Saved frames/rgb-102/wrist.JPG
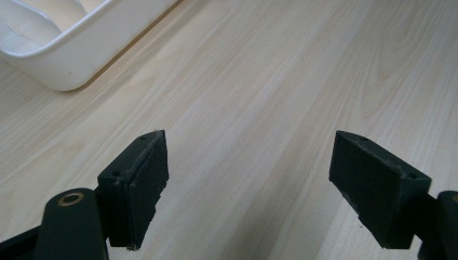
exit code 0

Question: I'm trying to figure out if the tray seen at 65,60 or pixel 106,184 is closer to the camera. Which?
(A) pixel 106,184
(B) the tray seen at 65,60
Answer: A

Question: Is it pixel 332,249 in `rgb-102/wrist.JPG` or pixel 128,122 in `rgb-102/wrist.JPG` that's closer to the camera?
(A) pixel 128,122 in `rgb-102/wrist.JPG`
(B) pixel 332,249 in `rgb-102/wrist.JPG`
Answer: B

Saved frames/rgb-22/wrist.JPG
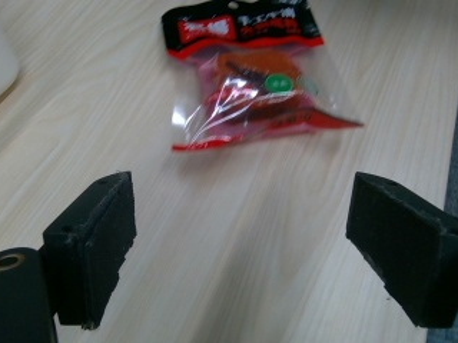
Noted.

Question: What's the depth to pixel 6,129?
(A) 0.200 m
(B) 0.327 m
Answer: A

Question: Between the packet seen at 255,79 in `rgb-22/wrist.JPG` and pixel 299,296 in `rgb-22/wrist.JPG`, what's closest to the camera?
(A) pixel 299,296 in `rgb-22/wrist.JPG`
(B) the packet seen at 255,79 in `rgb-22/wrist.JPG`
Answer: A

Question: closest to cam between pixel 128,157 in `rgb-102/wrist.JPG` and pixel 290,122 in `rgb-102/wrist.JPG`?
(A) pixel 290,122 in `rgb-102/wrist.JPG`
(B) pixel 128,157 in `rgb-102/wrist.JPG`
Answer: B

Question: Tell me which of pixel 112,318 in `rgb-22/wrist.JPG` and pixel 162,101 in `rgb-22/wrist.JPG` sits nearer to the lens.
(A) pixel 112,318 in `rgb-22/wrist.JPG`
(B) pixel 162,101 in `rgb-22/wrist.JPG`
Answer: A

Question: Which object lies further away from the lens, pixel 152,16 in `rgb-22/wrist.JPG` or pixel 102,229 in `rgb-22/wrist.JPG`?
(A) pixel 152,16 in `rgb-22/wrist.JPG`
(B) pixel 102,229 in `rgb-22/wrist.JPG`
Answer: A

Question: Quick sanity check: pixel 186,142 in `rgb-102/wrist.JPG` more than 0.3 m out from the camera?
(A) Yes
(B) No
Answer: B

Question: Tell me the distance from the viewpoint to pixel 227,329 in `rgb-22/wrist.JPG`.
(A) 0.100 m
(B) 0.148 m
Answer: B

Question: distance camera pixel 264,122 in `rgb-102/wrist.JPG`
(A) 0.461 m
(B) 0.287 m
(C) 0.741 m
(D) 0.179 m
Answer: D

